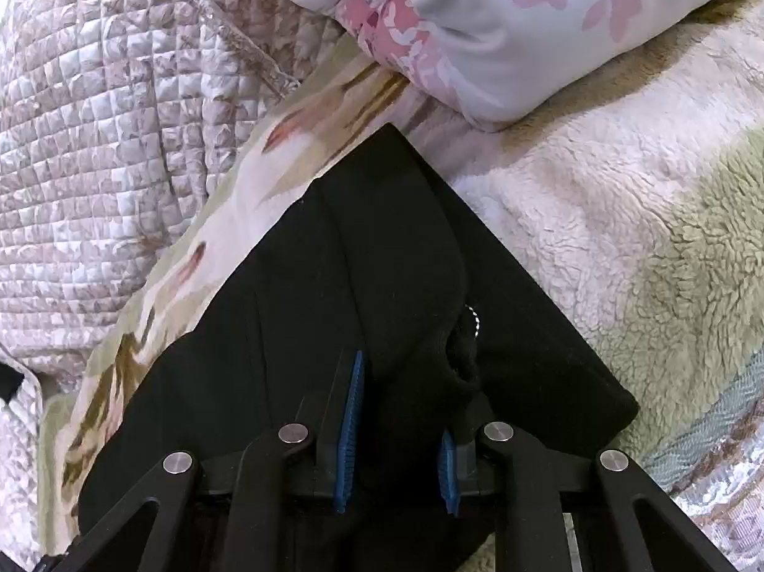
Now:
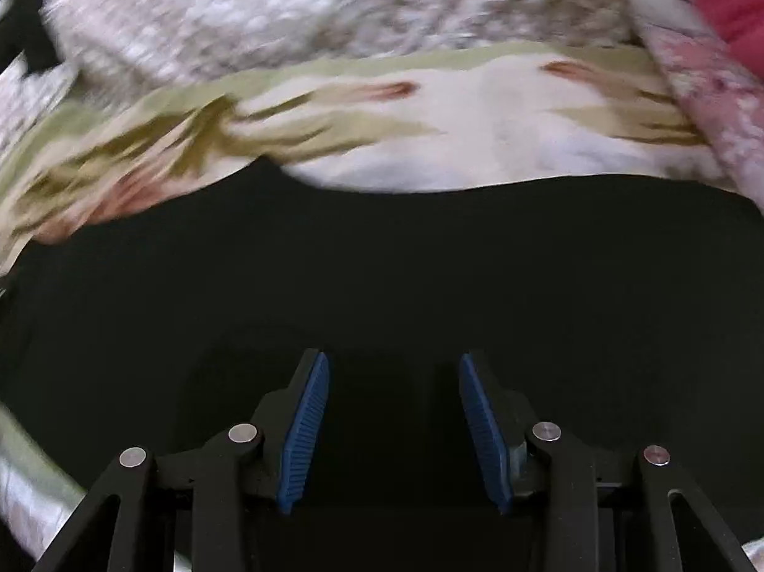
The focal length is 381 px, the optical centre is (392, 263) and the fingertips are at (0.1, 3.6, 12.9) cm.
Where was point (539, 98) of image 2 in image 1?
[258, 191]
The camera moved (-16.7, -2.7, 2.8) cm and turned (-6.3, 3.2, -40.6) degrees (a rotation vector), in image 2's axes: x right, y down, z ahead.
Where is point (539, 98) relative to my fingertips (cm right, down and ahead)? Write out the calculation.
In image 1: (258, 191)
Lens distortion: too large to triangulate
Depth ~ 26.1 cm
Right of the camera ~ 11.5 cm
Down from the camera ~ -12.9 cm
Offset = (right, down, depth) - fingertips = (11.5, -12.9, 26.1) - (0.1, 3.6, 12.9) = (11.4, -16.5, 13.2) cm
Would closing now pinch that exact spot? no
